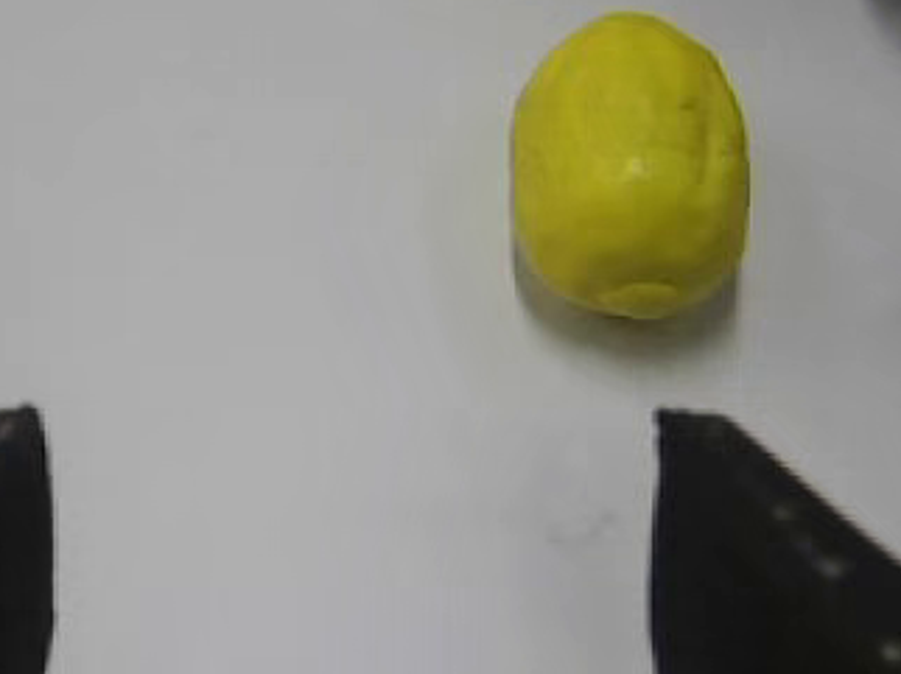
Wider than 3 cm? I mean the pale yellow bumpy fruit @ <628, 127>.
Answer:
yes
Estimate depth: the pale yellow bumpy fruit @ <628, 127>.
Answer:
~31 cm
